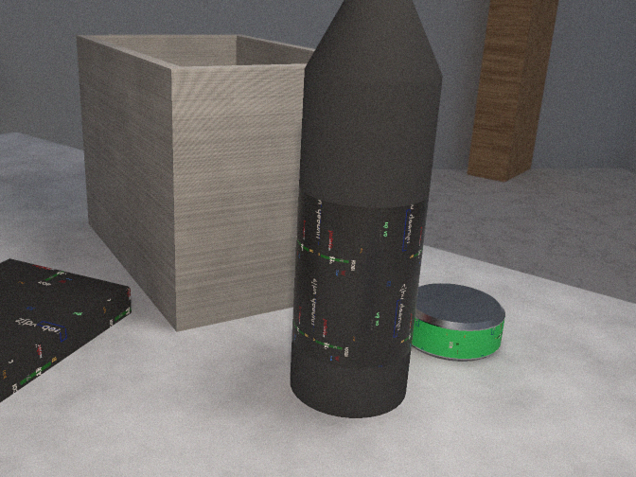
> Depth estimate for the can near 457,323, please.
0.555 meters
> Estimate depth: the surface at 421,65.
0.414 meters
> In terms of distance from the camera, does the surface at 4,289 exceed the surface at 131,274?
No
> The surface at 262,303 nearer to the lens than the surface at 75,183?
Yes
> how far between the surface at 199,260 and the can near 457,323
0.217 meters
> depth from camera for the surface at 199,260
0.573 meters
> Check whether the distance from the camera to the surface at 109,51 is below 0.3 meters.
No
